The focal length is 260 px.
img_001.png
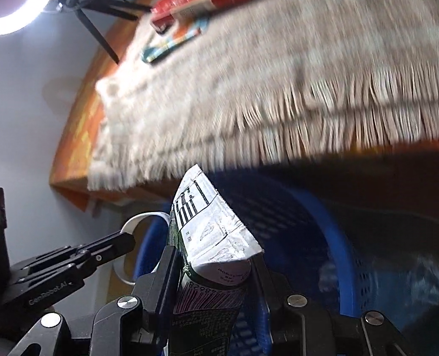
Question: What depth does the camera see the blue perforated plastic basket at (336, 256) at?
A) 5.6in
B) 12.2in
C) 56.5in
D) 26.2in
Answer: A

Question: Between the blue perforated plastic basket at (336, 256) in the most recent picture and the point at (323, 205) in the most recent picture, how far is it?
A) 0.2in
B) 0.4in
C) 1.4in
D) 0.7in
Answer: C

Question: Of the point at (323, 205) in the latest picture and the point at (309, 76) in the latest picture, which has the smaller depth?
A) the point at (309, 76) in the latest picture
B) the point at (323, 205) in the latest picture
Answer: A

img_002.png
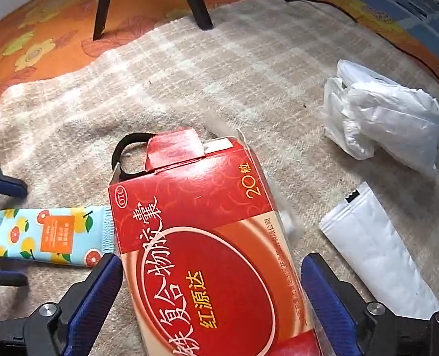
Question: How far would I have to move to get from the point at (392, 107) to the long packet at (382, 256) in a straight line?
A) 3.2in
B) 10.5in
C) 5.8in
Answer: A

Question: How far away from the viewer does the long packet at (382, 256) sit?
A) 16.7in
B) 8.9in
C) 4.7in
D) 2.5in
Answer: C

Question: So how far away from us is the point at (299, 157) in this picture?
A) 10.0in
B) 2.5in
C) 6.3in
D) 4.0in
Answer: C

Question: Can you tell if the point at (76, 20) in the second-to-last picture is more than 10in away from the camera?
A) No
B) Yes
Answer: B

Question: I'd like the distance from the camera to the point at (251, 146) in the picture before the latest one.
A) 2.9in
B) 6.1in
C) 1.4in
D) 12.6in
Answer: B

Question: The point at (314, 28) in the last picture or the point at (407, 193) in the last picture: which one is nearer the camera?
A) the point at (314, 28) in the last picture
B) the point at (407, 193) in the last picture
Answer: B

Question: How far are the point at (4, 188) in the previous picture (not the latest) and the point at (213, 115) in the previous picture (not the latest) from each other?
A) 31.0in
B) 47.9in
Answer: A

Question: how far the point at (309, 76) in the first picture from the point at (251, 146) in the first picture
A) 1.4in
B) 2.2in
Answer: B

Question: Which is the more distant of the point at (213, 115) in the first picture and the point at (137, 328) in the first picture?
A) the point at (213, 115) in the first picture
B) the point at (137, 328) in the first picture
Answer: A

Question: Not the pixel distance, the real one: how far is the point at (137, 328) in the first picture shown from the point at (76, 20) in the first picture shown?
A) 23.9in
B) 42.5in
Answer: B

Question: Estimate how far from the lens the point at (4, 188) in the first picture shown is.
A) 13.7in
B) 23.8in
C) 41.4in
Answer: B

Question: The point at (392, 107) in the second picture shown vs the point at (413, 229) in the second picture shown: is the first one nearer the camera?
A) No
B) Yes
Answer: B

